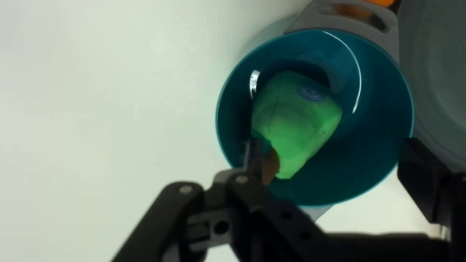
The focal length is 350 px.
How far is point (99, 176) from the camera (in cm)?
32.3
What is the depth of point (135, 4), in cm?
26.2
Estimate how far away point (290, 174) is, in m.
0.223
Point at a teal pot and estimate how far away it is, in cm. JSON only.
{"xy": [369, 162], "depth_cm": 23.7}
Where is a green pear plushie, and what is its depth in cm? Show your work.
Location: (297, 122)
Edges: (257, 96), (319, 150)
Span in the image = √((319 − 257)² + (150 − 96)²) = 82 px
Physical span ≈ 5.6 cm
Distance from the camera = focal length × physical span ÷ span in the image = 350 × 5.6 ÷ 82 = 23.9 cm
